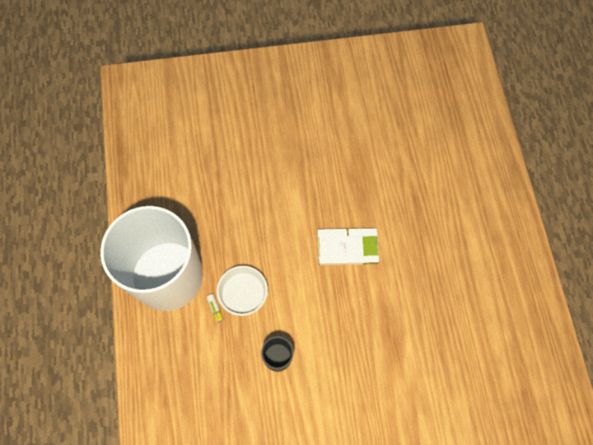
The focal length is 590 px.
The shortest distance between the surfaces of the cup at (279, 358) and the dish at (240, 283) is 6 cm.
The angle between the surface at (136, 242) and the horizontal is 88 deg.
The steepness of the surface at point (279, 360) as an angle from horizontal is 0 deg.
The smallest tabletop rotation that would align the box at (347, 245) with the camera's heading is 85 deg.
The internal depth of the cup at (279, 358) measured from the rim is 7 cm.
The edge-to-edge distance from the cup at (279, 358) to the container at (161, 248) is 16 cm.
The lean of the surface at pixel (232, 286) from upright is 90 deg.
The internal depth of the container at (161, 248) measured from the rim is 18 cm.
